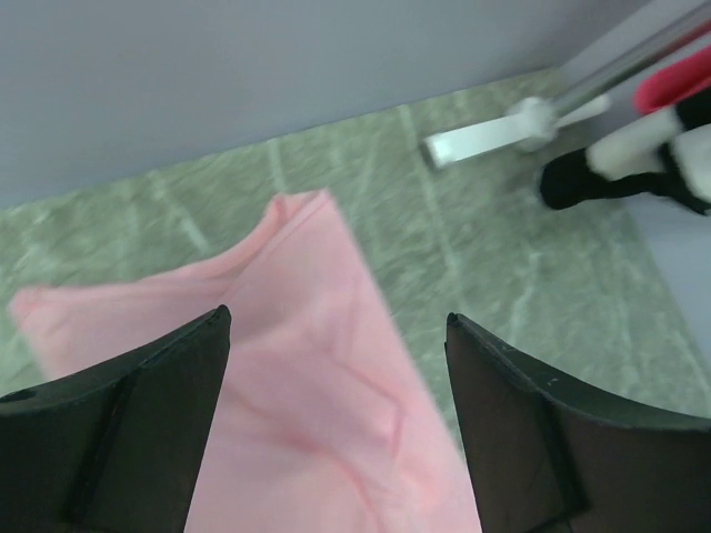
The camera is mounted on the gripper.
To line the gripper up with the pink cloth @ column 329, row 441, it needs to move 1.1cm left.
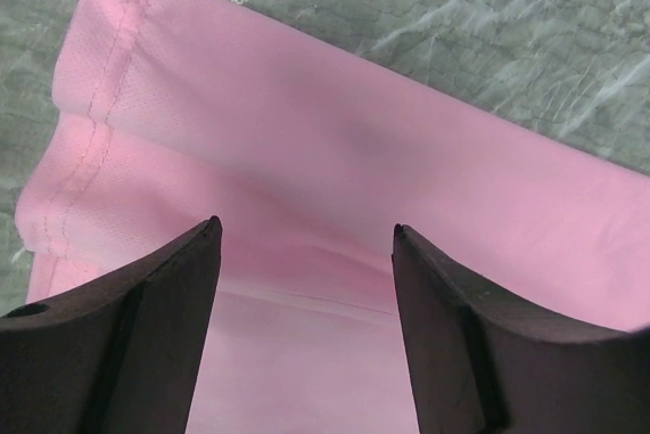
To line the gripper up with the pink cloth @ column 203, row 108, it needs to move 4.2cm left.
